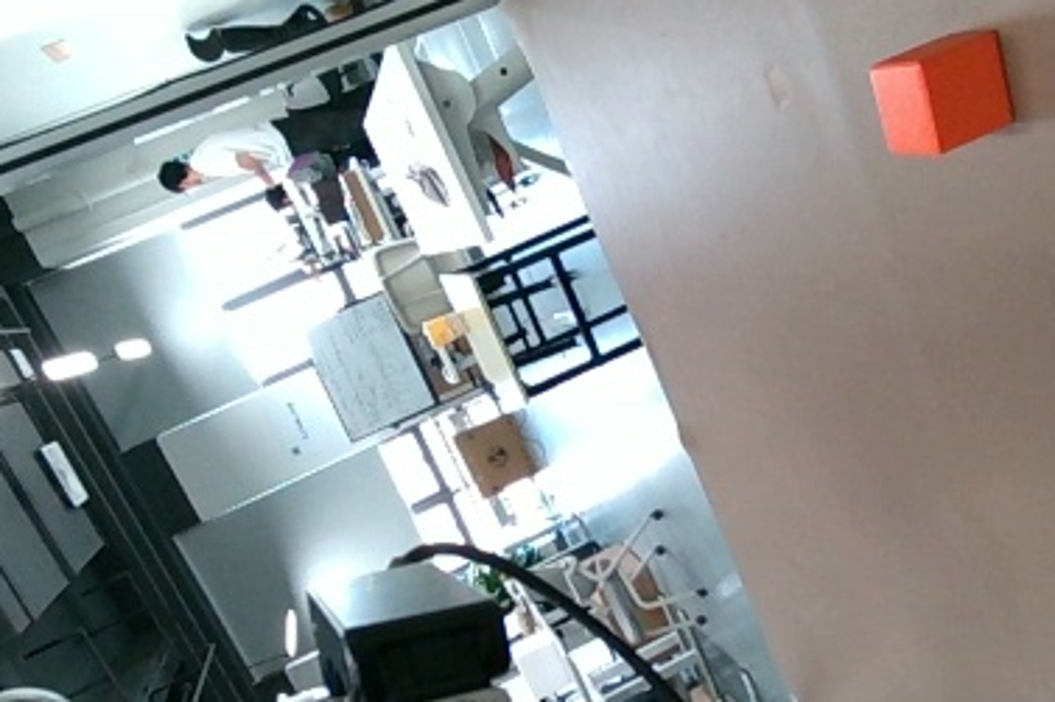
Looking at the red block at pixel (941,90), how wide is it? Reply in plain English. It measures about 2.7 inches.
